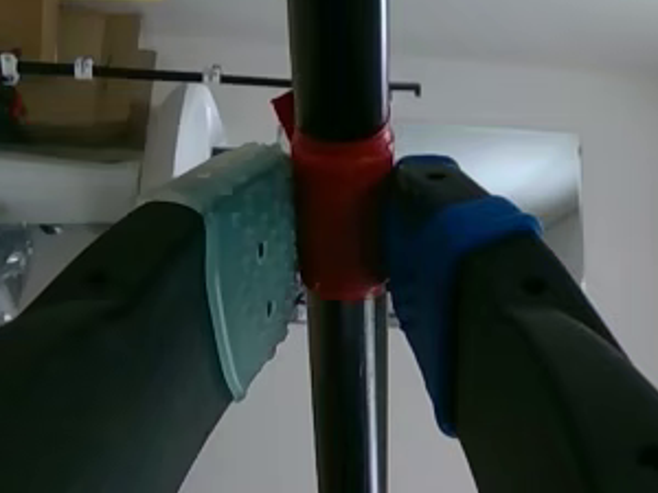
Operator: I need to know if the spot at (227, 380) is closer than 0.2 m to the camera.
Robot: Yes.
Operator: I need to know if the spot at (262, 480) is closer than 5 m to the camera.
Robot: Yes.
Operator: I need to know if the spot at (512, 270) is closer than 0.07 m to the camera.
Robot: No.
